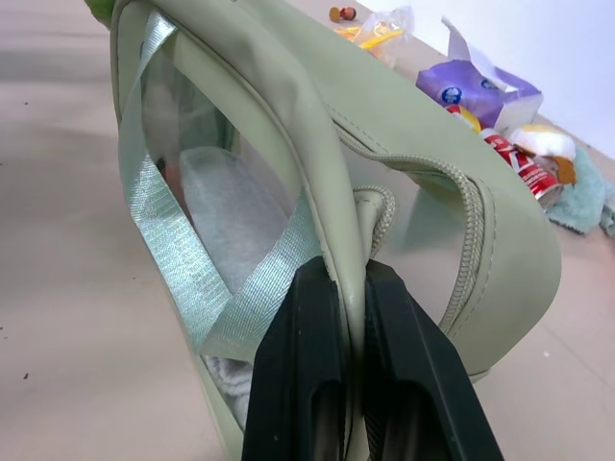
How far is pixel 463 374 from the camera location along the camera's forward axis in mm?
62

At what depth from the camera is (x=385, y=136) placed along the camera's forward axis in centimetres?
10.5

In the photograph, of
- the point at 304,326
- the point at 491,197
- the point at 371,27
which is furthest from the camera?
the point at 371,27

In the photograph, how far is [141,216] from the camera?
0.612 ft

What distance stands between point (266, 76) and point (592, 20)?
22.98 inches

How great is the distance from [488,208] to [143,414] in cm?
18.9

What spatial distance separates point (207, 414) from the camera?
197mm

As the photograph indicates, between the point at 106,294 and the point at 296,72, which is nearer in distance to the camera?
the point at 296,72

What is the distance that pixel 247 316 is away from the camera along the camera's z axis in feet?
0.378

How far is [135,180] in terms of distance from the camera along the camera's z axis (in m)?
0.178

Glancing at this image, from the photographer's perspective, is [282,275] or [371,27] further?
[371,27]

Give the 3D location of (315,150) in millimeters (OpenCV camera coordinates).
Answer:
(3, -20, 94)

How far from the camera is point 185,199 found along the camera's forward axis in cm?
19.3

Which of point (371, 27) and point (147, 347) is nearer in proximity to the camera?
point (147, 347)

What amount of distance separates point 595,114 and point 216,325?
605mm

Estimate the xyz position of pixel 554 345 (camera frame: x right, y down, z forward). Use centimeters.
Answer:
(18.5, 8.5, 27.7)

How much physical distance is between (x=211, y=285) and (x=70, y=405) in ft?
0.326

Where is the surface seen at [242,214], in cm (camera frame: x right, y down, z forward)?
(-3.2, -0.8, 19.5)

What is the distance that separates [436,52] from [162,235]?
65.2 centimetres

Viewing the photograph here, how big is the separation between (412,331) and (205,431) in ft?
0.547

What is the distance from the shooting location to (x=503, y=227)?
3.55 inches

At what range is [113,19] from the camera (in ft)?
0.528

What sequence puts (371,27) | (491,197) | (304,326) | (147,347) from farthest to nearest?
(371,27)
(147,347)
(491,197)
(304,326)
